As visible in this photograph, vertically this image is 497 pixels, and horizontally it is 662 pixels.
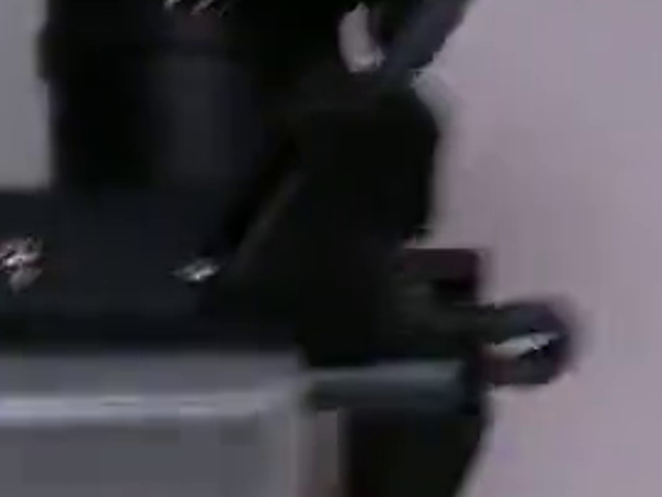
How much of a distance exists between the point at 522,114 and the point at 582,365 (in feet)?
0.345

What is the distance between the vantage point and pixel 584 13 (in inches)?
15.05

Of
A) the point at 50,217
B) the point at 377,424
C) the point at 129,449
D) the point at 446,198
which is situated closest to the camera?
the point at 129,449

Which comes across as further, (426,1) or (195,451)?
(426,1)

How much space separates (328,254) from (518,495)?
14.3 cm

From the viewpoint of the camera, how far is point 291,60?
181mm

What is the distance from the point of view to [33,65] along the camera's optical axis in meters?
0.340

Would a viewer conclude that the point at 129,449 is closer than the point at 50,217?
Yes

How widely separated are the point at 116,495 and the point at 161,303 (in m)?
0.023

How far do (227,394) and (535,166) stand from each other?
0.231 metres

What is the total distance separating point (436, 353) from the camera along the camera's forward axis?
0.153 m

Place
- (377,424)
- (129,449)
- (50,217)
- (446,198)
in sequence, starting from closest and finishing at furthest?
(129,449), (50,217), (377,424), (446,198)

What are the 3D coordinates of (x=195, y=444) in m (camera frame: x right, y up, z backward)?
(-0.016, -0.023, -0.115)

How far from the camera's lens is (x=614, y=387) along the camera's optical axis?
271 millimetres

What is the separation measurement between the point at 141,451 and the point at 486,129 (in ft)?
0.794

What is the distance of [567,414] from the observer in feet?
0.867

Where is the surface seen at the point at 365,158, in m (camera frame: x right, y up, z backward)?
(0.005, 0.012, -0.131)

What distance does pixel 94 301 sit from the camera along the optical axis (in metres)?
0.120

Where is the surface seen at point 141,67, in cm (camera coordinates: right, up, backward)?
(-3.1, 3.0, -17.5)

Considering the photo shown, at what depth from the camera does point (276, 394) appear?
0.116m

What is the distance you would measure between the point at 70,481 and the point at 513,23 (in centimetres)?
29.8

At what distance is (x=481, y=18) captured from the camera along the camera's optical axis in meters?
0.374
